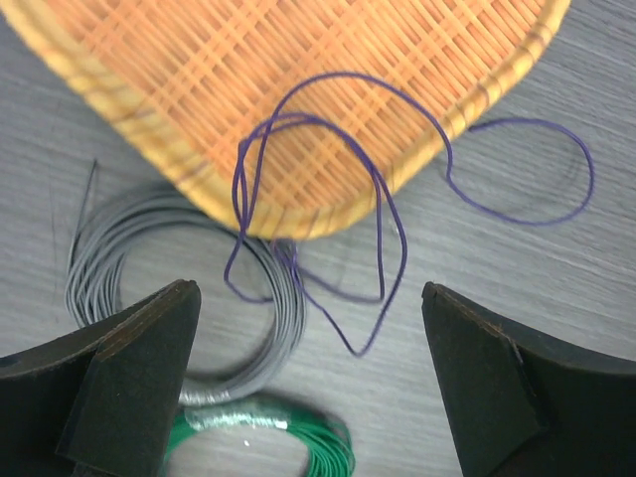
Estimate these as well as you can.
The vertical direction in the picture that takes the basket at (297,77) to the green coil at (328,448) is down.
If the robot picked up the green coil at (328,448), it would carry it to the gray coil at (90,269) by moving it to the left in the frame.
Carrying the basket at (297,77) to the gray coil at (90,269) means a horizontal move to the left in the frame.
the on-screen vertical direction for getting the gray coil at (90,269) to the green coil at (328,448) is down
